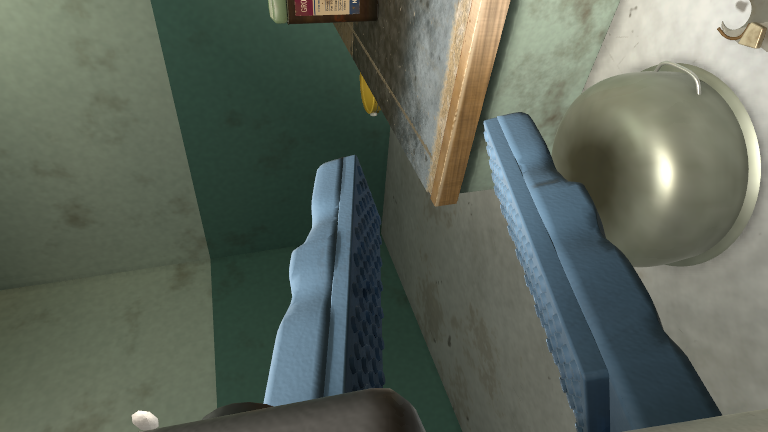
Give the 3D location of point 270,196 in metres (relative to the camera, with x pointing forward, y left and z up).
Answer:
(3.293, 0.750, 0.129)

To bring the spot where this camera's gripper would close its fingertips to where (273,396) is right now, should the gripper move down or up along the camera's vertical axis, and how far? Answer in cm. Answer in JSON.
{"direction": "down", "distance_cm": 3.6}

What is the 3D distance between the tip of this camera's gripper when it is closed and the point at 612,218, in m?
1.048

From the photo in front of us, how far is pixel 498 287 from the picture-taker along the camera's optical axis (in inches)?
80.50

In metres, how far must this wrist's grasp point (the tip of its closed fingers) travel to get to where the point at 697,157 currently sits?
0.978

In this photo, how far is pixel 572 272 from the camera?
7.9 cm

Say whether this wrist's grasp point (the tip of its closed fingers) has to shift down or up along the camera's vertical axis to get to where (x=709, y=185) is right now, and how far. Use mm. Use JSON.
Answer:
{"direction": "up", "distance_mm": 48}

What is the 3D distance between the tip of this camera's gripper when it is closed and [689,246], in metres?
1.060

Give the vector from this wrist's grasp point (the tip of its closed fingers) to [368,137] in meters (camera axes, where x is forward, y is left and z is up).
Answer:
(3.070, 0.096, 0.497)

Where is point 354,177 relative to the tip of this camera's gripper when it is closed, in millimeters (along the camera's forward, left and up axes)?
(-15, 4, 1)

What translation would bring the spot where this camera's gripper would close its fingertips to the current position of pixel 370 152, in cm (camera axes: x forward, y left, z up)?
(315.3, 8.6, 41.1)

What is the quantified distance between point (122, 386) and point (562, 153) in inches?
104.88

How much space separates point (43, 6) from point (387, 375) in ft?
8.281

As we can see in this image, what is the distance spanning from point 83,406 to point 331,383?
10.440 feet

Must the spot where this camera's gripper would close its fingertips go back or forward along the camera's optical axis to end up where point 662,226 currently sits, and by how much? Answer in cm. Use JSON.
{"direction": "forward", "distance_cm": 83.2}

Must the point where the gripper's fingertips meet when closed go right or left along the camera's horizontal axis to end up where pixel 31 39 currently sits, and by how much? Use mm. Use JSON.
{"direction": "left", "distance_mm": 1635}

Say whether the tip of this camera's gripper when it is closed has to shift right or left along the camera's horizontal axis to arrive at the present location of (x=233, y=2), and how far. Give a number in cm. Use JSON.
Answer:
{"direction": "left", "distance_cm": 73.8}

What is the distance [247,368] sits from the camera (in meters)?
2.881

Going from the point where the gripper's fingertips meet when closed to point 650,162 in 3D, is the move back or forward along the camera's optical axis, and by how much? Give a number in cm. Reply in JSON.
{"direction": "forward", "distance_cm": 81.7}

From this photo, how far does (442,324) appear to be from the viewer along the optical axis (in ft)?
9.052
